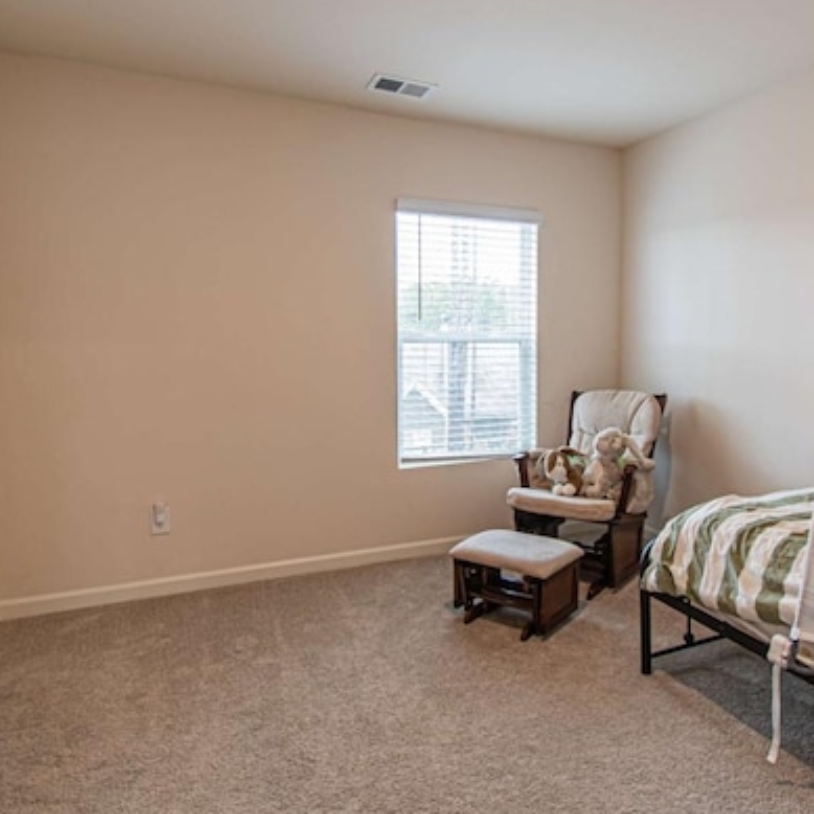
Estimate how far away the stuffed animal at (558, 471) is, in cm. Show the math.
Endpoints: (537, 465), (586, 465)
Real span ≈ 27.1 cm
Apparent span = 586 - 537 = 49 px
Focal length ≈ 670 px
Depth = focal length · real span / apparent span = 670 · 27.1 / 49 = 370.6 cm
